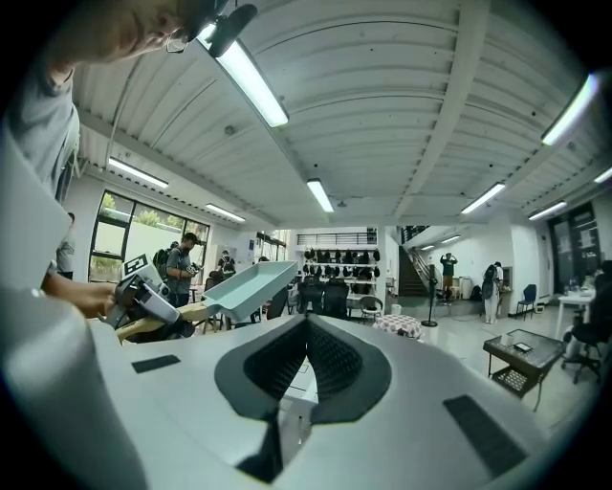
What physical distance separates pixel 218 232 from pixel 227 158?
141.80 inches

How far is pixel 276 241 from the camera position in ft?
19.565

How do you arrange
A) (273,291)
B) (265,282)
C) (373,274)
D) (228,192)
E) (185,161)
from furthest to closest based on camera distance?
(373,274), (228,192), (185,161), (265,282), (273,291)

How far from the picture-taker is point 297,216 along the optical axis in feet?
14.955

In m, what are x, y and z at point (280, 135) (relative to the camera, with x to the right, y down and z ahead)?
(-0.322, -1.343, 1.511)

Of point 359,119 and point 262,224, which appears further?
point 262,224

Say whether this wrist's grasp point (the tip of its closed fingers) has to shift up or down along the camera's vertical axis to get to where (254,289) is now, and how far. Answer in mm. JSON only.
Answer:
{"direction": "down", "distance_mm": 65}

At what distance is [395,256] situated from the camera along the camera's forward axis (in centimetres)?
546.4

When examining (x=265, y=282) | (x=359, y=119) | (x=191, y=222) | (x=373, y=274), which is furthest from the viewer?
(x=191, y=222)

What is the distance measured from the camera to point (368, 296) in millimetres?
3219

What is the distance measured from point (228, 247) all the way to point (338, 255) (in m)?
3.799

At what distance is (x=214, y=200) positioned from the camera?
346.5 centimetres

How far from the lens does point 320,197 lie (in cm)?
249.0

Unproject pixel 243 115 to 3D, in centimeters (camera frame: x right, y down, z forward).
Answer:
(-72.8, -148.7, 124.9)

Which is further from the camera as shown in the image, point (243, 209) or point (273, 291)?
point (243, 209)

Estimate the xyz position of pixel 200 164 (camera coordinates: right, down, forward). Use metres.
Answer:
(-1.869, -1.422, 2.007)

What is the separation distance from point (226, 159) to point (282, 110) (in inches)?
60.62

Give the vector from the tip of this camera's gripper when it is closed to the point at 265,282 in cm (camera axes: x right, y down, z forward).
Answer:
(-10.9, 5.2, 28.3)

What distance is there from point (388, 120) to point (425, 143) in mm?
660

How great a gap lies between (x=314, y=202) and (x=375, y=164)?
1756 millimetres

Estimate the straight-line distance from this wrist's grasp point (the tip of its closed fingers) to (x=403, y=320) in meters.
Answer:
2.090

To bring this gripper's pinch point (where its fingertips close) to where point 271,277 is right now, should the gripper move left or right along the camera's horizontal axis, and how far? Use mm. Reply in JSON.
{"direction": "left", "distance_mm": 98}

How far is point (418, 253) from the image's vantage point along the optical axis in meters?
5.631

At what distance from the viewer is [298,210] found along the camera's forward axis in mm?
3994

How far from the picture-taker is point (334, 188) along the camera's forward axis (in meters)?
2.783

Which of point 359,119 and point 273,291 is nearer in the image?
point 273,291

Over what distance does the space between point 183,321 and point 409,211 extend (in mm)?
4453
